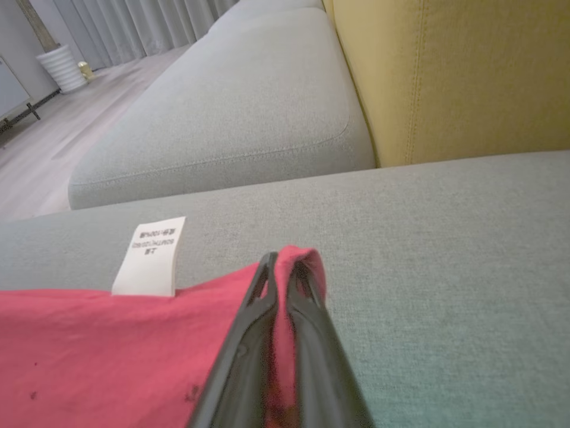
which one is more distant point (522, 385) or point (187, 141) I'd go with point (187, 141).
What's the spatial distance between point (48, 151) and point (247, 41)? Around 155.1 cm, point to point.
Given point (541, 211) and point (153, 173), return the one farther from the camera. Farther: point (153, 173)
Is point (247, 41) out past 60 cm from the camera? Yep.
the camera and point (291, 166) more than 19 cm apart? Yep.
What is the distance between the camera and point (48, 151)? The depth is 171.8 cm.
